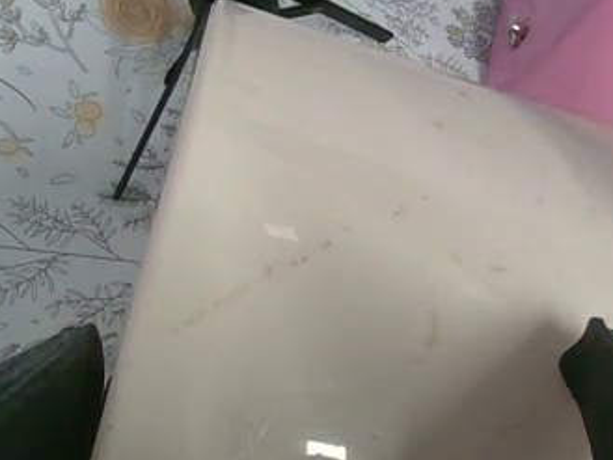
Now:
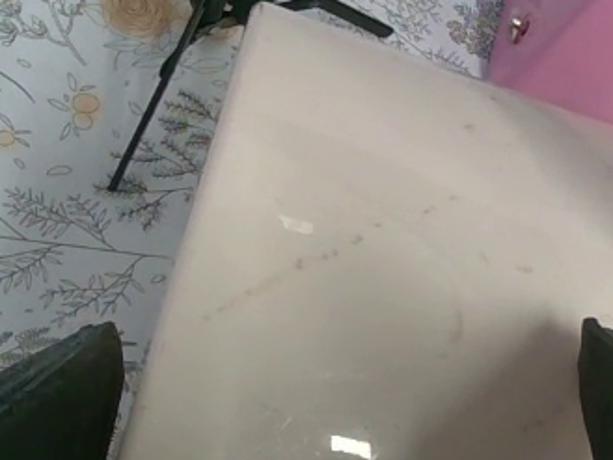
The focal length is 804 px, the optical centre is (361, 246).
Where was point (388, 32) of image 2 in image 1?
[388, 37]
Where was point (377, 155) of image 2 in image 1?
[428, 180]
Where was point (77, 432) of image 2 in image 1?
on the gripper
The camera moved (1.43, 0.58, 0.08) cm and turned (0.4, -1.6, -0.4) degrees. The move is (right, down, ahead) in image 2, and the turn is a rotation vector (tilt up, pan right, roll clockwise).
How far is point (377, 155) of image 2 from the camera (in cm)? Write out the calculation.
Same point in image 1: (428, 180)
Lens distortion: small
Without the rotation = (428, 180) rotated by (-0.4, 1.6, 0.4) degrees = (451, 186)
Disparity in x = 451 − 377 = 74 px
Pixels from centre = 451 − 361 = 90 px
Depth = (focal length × move right − pixels from centre × move ahead) ÷ disparity = (804 × 1.43 − 90 × 0.08) ÷ 74 = (1149.72 − 7.2) ÷ 74 = 1142.52 ÷ 74 = 15.4 cm
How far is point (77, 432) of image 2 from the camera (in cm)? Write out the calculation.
Same point in image 1: it moves with the camera, so can't triangulate
Depth ≈ 12.2 cm
